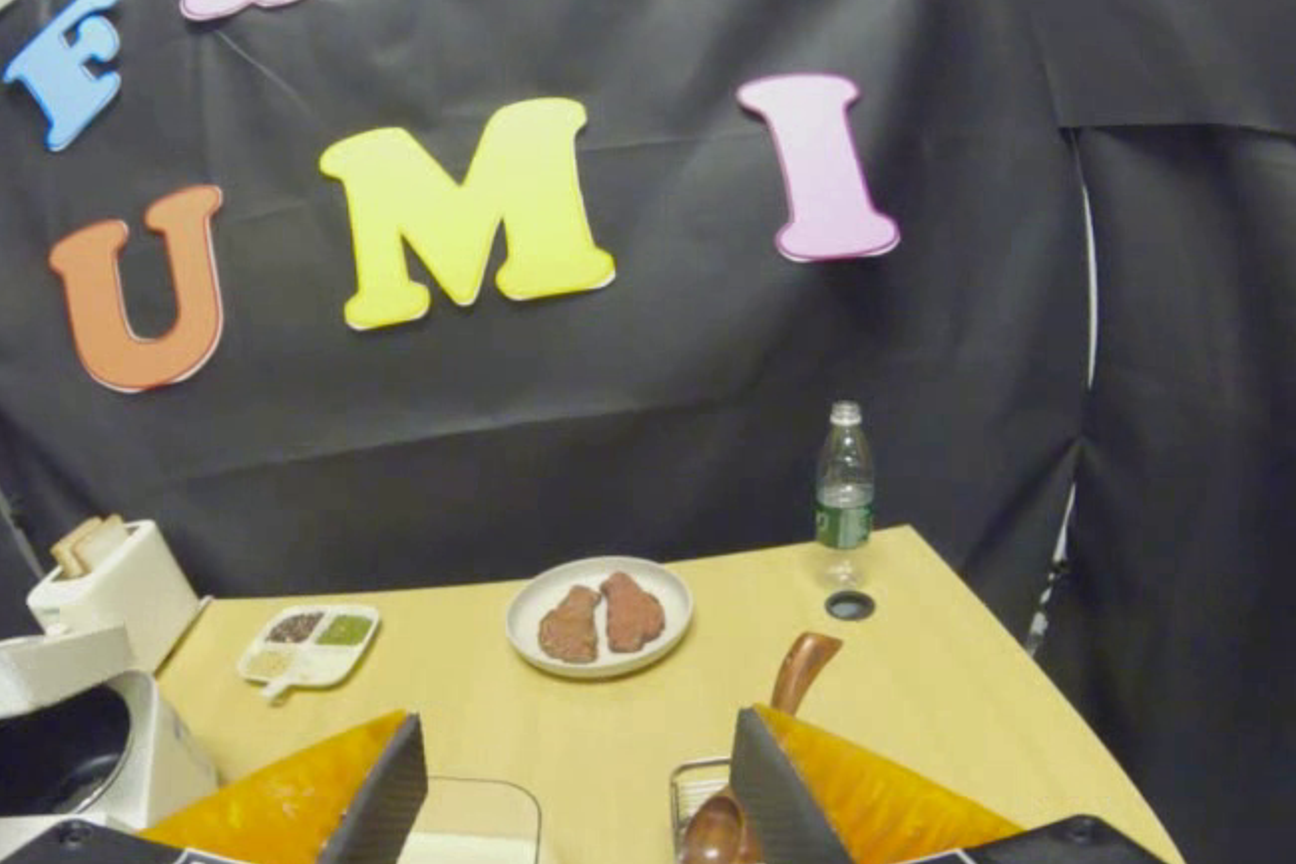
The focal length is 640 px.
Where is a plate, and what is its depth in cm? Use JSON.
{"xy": [582, 574], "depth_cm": 76.3}
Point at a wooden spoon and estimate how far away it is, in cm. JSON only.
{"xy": [715, 847], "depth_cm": 30.5}
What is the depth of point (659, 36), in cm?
69.6
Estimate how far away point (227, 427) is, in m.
0.83
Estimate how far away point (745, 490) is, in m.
0.87
